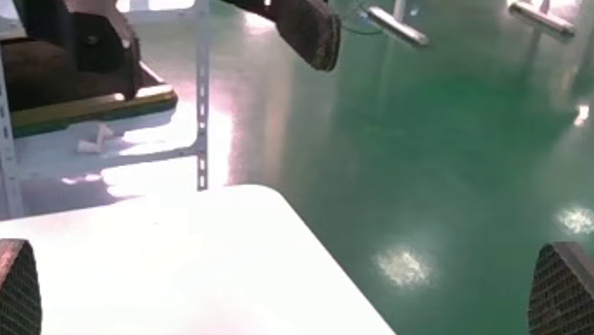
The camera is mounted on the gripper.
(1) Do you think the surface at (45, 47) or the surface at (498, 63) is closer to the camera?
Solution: The surface at (45, 47).
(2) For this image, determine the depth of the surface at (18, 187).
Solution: 161 centimeters.
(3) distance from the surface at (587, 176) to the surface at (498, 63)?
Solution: 98 centimeters.
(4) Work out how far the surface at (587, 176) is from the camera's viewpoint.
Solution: 265 centimeters.
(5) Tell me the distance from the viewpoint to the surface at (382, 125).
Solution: 286 centimeters.
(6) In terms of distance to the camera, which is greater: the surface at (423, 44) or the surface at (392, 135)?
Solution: The surface at (423, 44).
